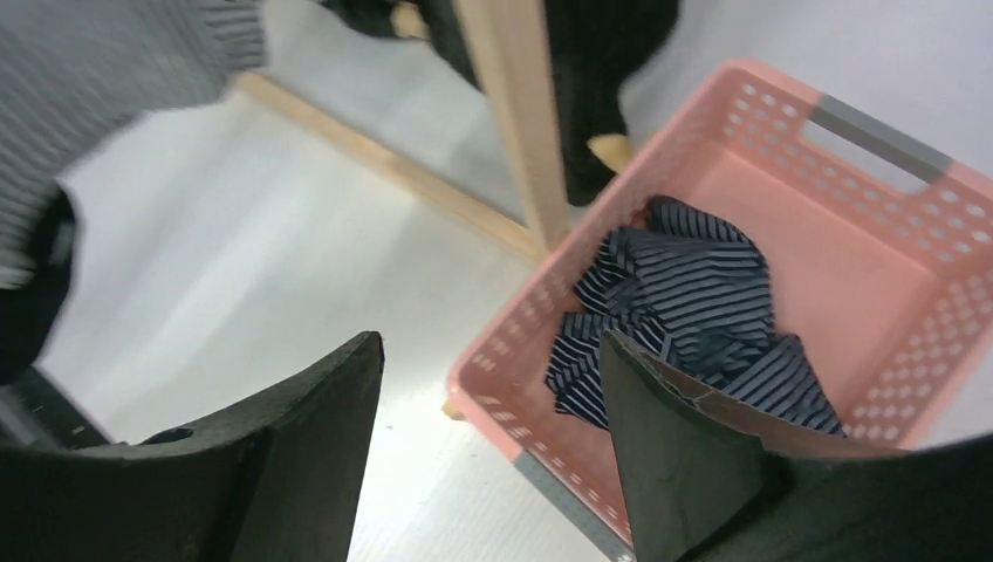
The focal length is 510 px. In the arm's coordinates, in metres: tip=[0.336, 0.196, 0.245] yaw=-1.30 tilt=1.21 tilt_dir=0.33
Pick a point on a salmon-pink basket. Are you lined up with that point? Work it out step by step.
Salmon-pink basket: at (877, 251)
Going straight down, the gripper lands at: (546, 406)
Error right in the picture ≈ 0.239 m
Error up in the picture ≈ 0.102 m
Picture right, in the arm's axes = (cos(yaw), sin(yaw)) = (cos(-1.30), sin(-1.30)) = (0.267, -0.964)
Picture up, in the arm's axes = (-sin(yaw), cos(yaw)) = (0.964, 0.267)
Move = error right × picture right + error up × picture up = 0.239 × (0.267, -0.964) + 0.102 × (0.964, 0.267) = (0.162, -0.203) m
Goal = tip + move = (0.336, 0.196) + (0.162, -0.203) = (0.498, -0.007) m
Length of the move = √(0.162² + (-0.203)²) = 0.260 m
Lined up (within 0.02 m)? 0.260 ≥ 0.02, so no
